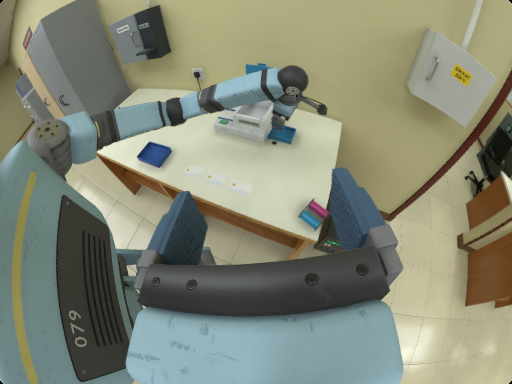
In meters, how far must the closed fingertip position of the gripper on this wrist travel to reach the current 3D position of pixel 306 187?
0.620

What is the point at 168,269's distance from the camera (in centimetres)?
7.0

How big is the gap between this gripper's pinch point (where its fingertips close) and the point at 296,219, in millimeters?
550

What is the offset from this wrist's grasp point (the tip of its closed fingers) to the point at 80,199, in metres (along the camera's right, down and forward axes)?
(-0.340, 0.008, 0.126)

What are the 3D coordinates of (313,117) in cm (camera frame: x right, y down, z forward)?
(30.6, -39.7, 93.7)

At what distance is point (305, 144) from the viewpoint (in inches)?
32.87

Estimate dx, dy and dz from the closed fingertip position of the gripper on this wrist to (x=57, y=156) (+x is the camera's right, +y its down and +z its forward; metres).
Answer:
(-0.401, -0.077, 0.098)

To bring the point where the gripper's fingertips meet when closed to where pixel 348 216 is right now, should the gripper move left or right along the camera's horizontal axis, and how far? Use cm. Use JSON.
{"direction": "right", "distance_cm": 4.4}

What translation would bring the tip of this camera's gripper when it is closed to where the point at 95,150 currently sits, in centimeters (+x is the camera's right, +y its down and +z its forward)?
(-38.7, -10.5, 20.5)

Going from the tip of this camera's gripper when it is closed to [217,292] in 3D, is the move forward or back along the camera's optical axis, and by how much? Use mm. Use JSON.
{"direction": "back", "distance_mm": 72}

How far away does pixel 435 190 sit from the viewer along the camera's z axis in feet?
5.210

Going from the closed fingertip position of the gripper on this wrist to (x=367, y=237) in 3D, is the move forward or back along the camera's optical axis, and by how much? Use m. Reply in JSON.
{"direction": "back", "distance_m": 0.058}

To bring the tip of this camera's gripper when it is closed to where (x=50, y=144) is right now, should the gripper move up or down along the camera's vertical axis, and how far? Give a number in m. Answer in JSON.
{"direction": "up", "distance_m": 0.097}

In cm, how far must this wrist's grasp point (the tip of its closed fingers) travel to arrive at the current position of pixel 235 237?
136.6

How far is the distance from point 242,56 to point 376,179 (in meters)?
1.157

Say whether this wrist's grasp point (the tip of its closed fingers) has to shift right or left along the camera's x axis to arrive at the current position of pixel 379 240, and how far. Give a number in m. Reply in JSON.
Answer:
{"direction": "right", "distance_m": 0.046}

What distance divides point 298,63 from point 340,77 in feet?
0.695

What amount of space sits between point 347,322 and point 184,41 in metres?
1.283

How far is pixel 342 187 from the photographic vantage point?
0.318 feet

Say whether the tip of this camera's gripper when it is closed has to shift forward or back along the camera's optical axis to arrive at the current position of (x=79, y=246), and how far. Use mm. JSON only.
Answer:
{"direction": "forward", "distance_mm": 79}
